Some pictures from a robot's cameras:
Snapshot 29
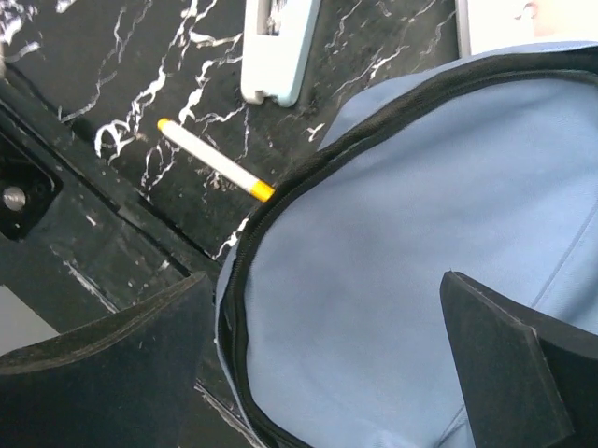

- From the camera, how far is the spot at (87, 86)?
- 35.0 cm.
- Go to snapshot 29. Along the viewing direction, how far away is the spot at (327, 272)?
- 22.3 cm.
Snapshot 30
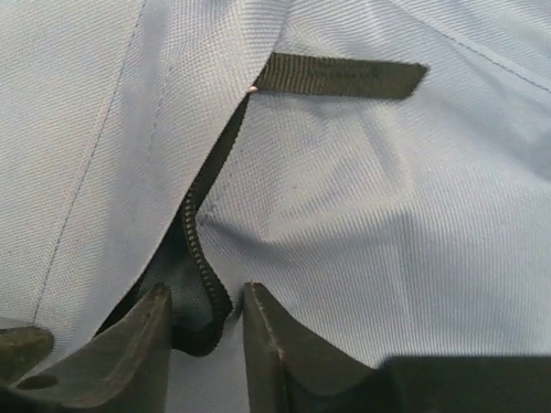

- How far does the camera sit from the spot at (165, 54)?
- 16.3 cm.
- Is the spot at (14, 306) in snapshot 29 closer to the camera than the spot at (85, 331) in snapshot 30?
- No.
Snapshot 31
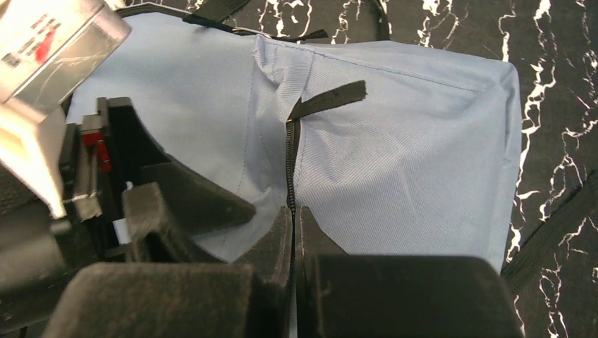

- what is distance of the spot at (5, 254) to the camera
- 11.0 cm.
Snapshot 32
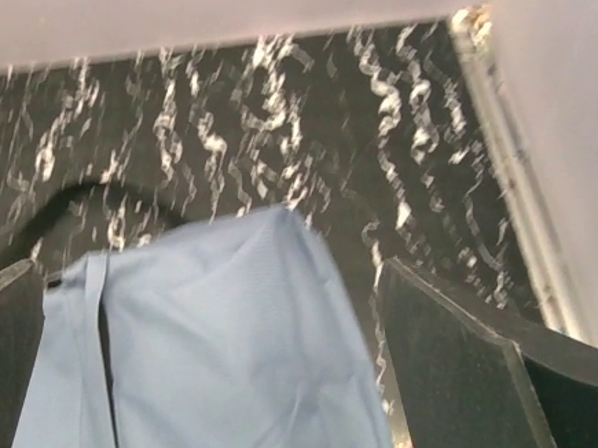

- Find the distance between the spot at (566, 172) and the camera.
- 63.6 cm.
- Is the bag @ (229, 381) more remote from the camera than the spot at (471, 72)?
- No.
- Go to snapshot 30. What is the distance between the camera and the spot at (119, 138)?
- 17.0 cm.
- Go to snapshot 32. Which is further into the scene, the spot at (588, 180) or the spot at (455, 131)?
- The spot at (455, 131).
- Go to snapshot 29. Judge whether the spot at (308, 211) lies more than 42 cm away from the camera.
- No.
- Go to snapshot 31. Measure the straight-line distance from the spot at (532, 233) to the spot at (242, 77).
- 35.7 cm.
